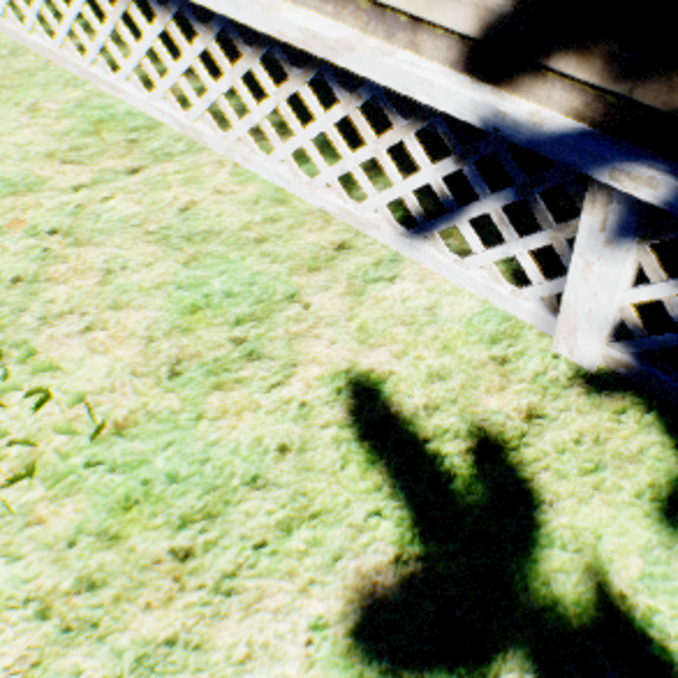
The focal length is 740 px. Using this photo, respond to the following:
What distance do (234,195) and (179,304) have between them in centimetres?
76

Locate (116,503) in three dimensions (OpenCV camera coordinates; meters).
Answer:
(-0.71, 0.52, 2.74)

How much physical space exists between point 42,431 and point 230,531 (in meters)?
0.82

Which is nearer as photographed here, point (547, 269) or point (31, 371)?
point (31, 371)

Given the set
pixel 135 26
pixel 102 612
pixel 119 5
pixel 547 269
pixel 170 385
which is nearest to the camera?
pixel 102 612

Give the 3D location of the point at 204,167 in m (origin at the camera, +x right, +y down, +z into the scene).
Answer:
(-0.68, -0.92, 3.98)

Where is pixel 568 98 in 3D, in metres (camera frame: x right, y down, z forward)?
(0.74, -0.78, 2.23)

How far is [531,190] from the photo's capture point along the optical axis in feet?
8.84

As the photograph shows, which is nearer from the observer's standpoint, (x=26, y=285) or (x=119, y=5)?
(x=26, y=285)

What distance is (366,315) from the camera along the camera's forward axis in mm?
3228

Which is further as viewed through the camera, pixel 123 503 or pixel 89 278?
pixel 89 278

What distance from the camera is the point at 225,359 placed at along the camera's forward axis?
10.2 ft

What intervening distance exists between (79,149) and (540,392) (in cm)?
276

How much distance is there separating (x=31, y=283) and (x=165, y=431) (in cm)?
105

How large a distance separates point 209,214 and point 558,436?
199 cm

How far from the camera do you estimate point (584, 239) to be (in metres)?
2.55

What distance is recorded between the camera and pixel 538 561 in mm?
2472

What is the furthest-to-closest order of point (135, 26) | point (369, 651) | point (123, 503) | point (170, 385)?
point (135, 26) > point (170, 385) > point (123, 503) > point (369, 651)

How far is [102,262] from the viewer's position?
3.53 metres

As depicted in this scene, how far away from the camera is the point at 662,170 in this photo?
81.7 inches

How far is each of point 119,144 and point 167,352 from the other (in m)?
1.56

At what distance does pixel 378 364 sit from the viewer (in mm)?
3050

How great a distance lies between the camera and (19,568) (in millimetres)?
2623
